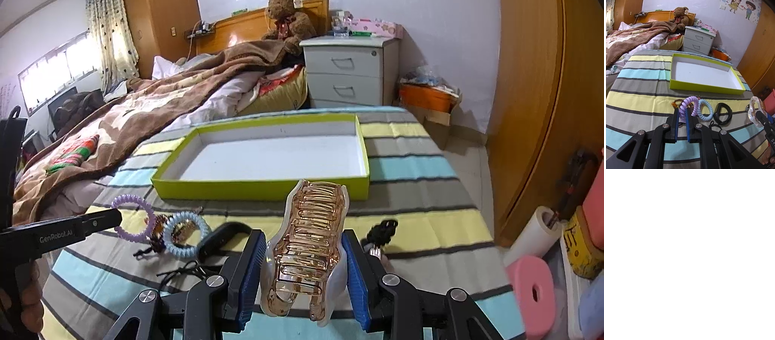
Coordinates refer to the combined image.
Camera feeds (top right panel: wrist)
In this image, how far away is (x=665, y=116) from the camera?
0.514 ft

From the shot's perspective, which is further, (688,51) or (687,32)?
(688,51)

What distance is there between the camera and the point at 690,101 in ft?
0.446

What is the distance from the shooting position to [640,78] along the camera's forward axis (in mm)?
205

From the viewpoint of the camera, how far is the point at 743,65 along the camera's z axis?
1111mm

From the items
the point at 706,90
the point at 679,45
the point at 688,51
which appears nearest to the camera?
the point at 706,90

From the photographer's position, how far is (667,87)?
0.209 metres

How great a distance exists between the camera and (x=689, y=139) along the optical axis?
5.9 centimetres

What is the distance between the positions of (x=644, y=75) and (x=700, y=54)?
0.968 meters

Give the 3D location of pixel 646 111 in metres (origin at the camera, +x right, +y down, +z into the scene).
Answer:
(-0.095, 0.059, 0.150)

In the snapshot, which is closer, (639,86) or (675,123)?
(675,123)

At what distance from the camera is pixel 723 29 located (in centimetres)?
105.4

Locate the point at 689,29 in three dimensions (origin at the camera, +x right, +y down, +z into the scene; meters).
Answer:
(0.005, -0.714, 0.854)

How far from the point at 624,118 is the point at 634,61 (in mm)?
232

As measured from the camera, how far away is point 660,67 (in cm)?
25.9

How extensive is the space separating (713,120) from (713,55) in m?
1.165

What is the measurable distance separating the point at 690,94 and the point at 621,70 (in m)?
0.257
